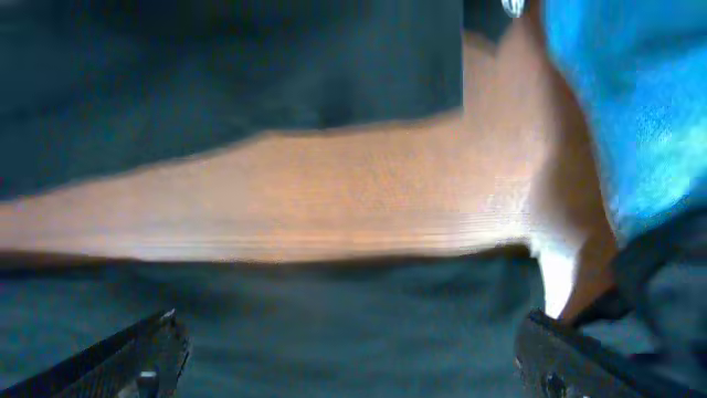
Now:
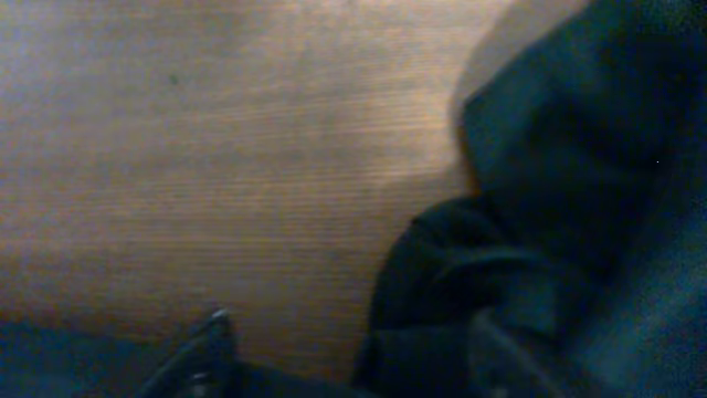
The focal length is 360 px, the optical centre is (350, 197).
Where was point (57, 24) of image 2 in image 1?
out of view
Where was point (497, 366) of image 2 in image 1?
on the gripper
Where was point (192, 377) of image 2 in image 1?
on the gripper
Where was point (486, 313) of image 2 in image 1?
on the gripper
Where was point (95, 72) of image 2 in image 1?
out of view
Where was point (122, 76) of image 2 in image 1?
out of view
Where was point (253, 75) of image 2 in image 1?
out of view
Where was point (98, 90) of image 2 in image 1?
out of view
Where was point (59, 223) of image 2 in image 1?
out of view
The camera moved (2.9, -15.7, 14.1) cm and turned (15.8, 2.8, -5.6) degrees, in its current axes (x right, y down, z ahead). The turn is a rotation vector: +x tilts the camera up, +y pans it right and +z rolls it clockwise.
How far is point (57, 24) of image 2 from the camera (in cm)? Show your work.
Match in image 1: out of view, so can't triangulate
Estimated depth ≈ 18.7 cm
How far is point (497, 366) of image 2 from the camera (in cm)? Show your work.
Match in image 1: it moves with the camera, so can't triangulate
Estimated depth ≈ 8.1 cm
